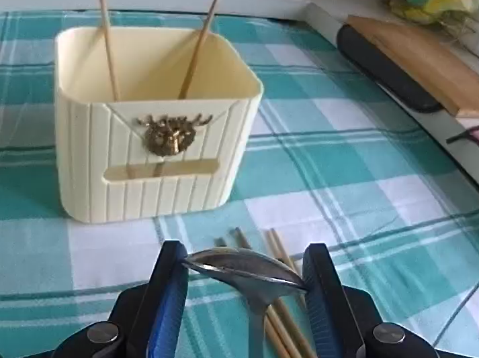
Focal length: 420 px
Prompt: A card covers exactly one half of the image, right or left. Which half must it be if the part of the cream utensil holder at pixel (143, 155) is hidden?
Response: left

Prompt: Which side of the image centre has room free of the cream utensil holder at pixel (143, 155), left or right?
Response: right

